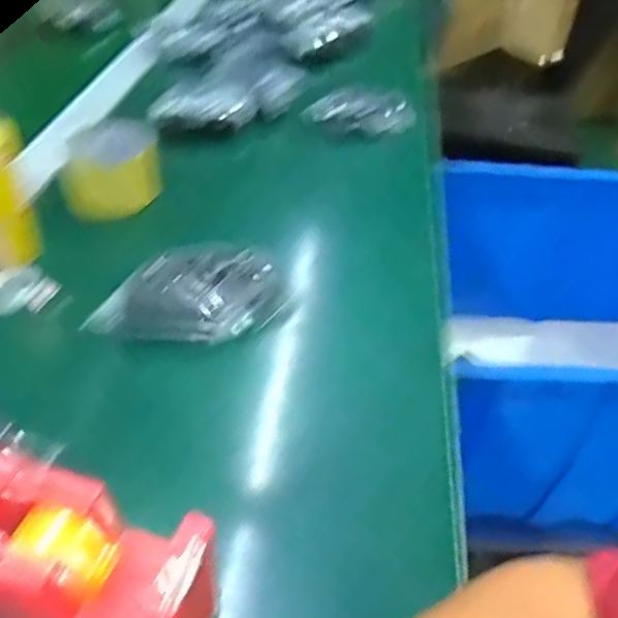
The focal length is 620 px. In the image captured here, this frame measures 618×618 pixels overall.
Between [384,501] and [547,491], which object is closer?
[547,491]

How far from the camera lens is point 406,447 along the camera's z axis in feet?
3.43

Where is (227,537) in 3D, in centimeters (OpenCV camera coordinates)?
(-16.1, 45.6, 122.8)

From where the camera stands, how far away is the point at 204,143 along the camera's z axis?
78.7 centimetres

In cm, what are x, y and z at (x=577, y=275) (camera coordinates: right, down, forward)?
(58.0, -7.3, 133.5)

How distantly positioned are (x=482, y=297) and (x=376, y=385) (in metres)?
0.65

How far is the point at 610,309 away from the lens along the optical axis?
1.38 m

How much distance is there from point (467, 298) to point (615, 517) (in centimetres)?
83.1

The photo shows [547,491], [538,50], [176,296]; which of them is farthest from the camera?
[538,50]

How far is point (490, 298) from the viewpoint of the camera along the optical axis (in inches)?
62.16

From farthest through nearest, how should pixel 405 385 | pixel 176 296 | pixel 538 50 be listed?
pixel 538 50
pixel 405 385
pixel 176 296

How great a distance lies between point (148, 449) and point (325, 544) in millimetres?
387

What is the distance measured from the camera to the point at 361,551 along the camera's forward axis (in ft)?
3.70

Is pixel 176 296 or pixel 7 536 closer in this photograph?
pixel 7 536

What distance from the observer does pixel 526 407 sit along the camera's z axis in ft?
2.26

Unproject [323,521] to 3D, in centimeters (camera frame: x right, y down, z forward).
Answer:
(2.8, 40.0, 116.3)

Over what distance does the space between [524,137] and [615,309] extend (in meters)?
0.67

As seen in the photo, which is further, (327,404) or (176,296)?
(327,404)

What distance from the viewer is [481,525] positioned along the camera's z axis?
897 millimetres

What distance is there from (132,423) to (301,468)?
340 mm

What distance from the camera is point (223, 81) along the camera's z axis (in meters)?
0.81

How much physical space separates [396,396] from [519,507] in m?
0.26

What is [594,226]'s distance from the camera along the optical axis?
1163mm
